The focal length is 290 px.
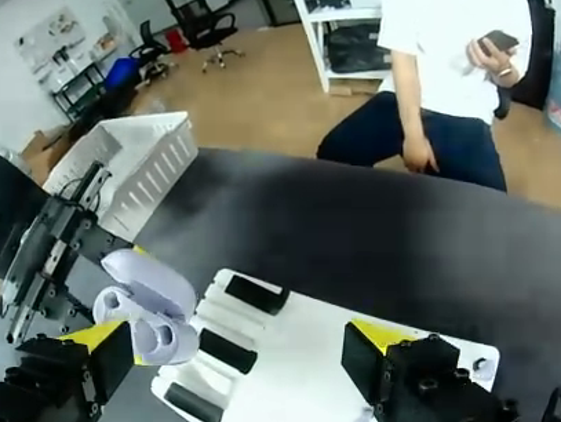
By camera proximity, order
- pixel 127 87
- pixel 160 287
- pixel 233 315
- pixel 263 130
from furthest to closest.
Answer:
1. pixel 127 87
2. pixel 263 130
3. pixel 233 315
4. pixel 160 287

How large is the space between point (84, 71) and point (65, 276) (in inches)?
167.82

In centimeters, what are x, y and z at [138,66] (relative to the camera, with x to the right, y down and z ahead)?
(-179.6, -192.8, 316.6)

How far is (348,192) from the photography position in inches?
13.51

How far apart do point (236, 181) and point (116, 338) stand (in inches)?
13.42

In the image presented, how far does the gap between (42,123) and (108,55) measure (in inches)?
60.14

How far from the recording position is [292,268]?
30.0 cm

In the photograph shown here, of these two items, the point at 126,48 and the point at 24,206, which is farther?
the point at 126,48

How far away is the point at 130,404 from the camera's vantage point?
0.773 feet

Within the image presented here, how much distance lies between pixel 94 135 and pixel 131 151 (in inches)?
4.64

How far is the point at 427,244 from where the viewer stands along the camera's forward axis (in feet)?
0.89

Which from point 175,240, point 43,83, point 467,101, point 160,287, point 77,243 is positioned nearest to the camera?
point 160,287

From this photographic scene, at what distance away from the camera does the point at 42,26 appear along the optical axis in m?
2.51

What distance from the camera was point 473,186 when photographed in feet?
0.96

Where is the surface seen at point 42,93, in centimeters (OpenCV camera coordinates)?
(-329.2, -175.2, 285.1)

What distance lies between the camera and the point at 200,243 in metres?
0.36

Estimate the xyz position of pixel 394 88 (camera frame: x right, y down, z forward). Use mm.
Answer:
(362, -377, 803)

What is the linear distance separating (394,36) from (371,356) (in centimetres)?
91.2

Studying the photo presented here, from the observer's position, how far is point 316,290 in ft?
0.91

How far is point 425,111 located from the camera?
30.45 inches

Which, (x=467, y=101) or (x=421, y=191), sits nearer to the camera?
(x=421, y=191)

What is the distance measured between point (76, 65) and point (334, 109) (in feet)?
11.36
